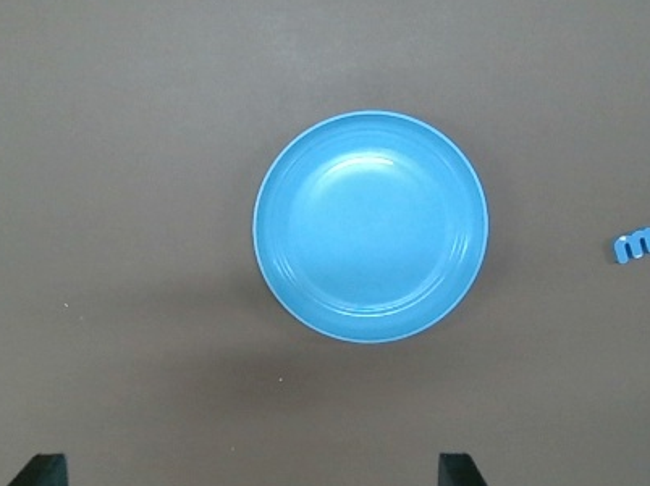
Could you work out how far sideways the hand needs to shift to line up with the blue plate at pixel (x=371, y=215) in m? Round it.
0.08 meters right, more or less.
The blue plate at pixel (x=371, y=215) — how far ahead of the fingertips along the approach axis in m? Round it.
Still 0.38 meters.
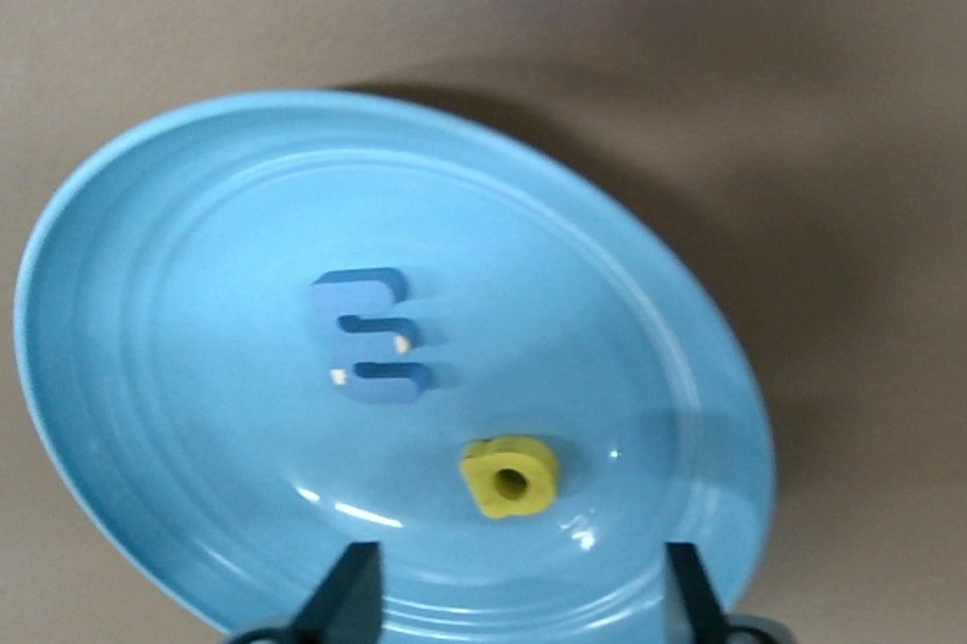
Could you work out how far sideways the hand needs to shift to line up with the blue plate at pixel (x=203, y=422) in m? Round it.
0.10 meters left, more or less.
The blue plate at pixel (x=203, y=422) — how far ahead of the fingertips along the approach axis in m? Round it.
Still 0.04 meters.
